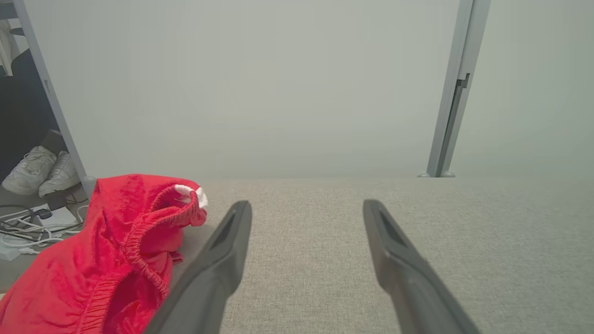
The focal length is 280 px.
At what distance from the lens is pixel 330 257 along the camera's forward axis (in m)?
0.288

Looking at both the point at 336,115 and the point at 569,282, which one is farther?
the point at 336,115

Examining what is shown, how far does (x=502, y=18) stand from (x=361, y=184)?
528 millimetres

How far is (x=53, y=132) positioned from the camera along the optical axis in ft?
4.285

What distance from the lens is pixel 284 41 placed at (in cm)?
65.2

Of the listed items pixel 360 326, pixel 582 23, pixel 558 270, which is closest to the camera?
pixel 360 326

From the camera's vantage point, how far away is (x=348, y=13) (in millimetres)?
622

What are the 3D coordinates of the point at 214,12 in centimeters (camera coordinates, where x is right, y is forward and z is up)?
(-17.5, 63.7, 33.1)

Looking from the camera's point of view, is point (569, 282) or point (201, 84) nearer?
point (569, 282)

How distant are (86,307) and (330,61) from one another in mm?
619

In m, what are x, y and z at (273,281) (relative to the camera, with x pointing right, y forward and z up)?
(-0.022, 0.263, -0.110)

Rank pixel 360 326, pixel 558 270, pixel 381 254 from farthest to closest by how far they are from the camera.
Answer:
pixel 558 270 → pixel 360 326 → pixel 381 254

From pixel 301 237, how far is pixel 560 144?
32.28 inches

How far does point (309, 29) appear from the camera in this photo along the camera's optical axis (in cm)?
63.9

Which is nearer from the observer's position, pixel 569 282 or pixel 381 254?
pixel 381 254

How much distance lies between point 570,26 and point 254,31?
713 millimetres

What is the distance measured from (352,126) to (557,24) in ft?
1.677

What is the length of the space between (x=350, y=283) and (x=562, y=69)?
0.780m

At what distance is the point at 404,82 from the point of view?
2.200 ft

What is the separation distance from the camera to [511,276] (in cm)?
24.6

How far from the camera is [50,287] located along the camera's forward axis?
0.697 ft

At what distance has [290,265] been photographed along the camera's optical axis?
11.00 inches

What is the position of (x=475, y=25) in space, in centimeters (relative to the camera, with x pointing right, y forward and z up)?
(39.9, 61.9, 31.7)
